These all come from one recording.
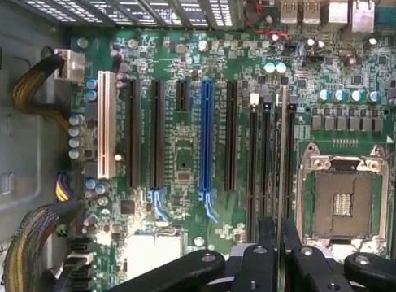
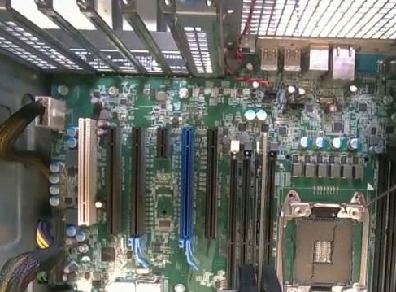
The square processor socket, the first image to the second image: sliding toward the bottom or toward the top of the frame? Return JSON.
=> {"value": "toward the bottom"}
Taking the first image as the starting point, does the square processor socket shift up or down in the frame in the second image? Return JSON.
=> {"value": "down"}
